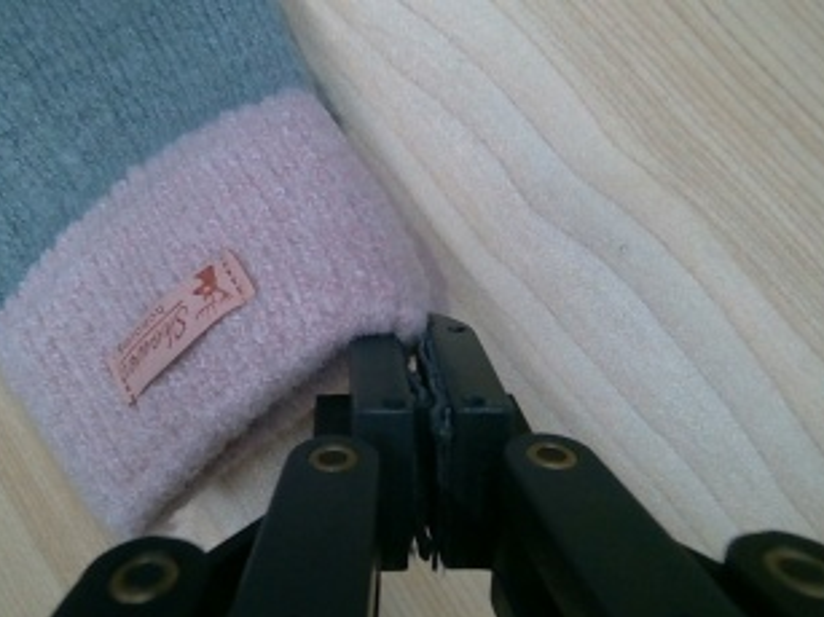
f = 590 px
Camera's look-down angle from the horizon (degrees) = 80°
